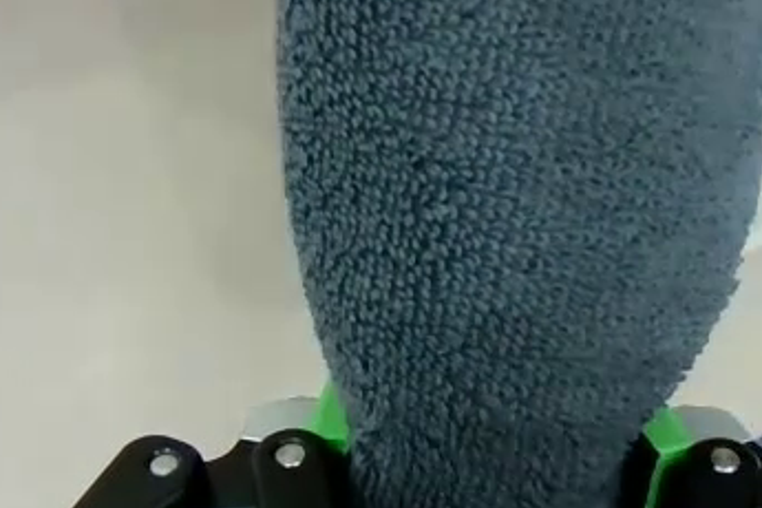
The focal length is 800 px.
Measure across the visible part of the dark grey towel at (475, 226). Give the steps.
True size ~ 6.1 cm
Edge pixels: (292, 229), (749, 222)
Size in the image = sqrt((749 - 292)**2 + (229 - 222)**2) = 457 px
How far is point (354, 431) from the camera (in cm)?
10.4
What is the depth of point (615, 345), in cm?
10.1
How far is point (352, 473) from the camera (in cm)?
10.5
